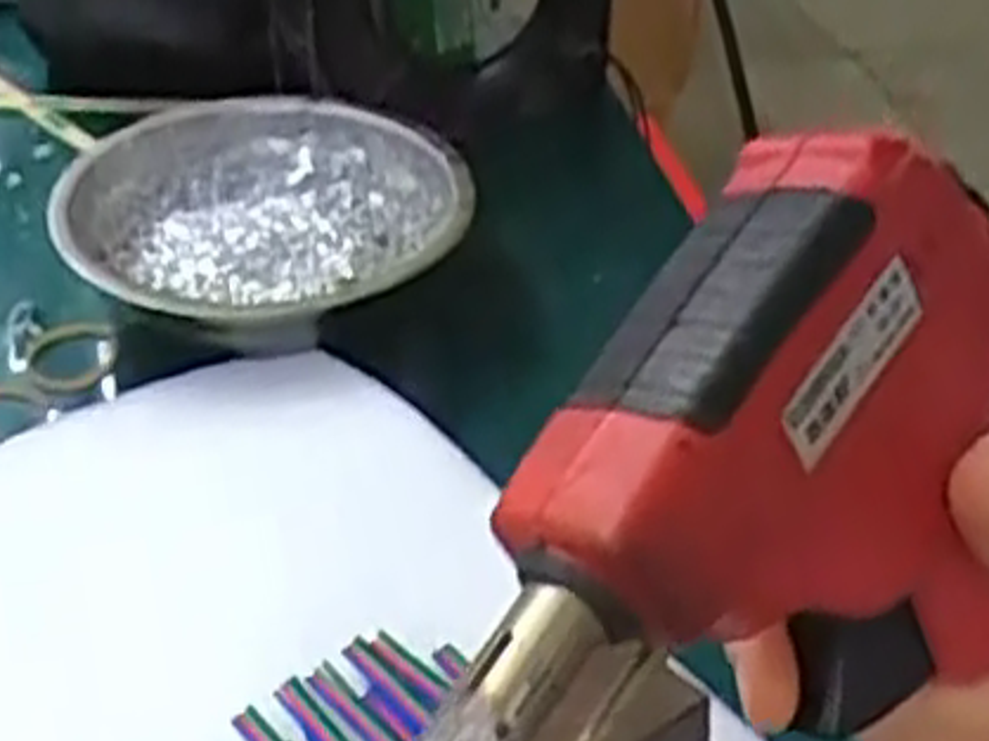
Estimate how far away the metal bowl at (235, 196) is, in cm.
48.2
